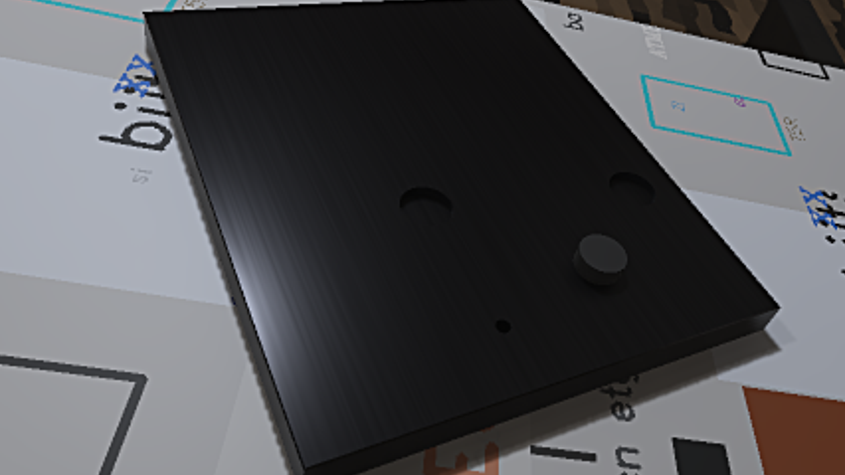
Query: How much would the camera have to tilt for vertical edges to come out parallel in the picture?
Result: 46°
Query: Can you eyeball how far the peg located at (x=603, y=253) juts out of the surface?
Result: 0.7 centimetres
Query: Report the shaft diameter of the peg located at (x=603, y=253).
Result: 1.7 centimetres
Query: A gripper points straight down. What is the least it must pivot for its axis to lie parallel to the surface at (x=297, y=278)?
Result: 90°
